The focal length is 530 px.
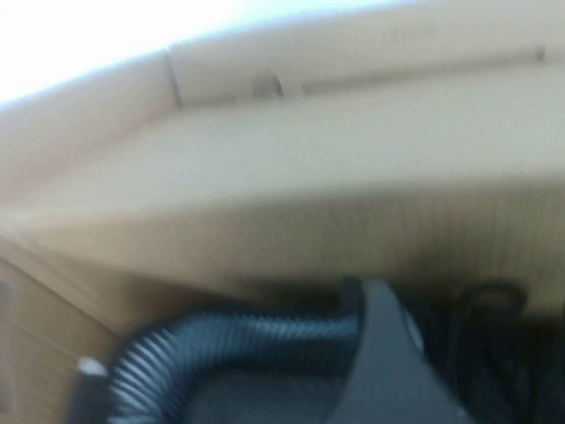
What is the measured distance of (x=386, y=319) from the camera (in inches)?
3.56

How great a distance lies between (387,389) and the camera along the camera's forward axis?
0.06m

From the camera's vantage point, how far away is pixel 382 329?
0.285 feet

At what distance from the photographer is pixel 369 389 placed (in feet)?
0.21
